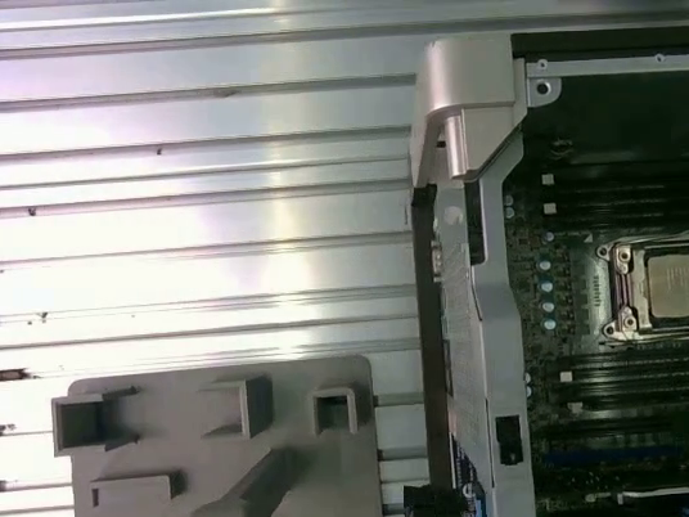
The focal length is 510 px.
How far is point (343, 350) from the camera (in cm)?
37.4
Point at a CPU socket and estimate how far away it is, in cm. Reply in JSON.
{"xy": [670, 279], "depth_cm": 35.5}
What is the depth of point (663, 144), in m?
0.34
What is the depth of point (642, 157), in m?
0.36
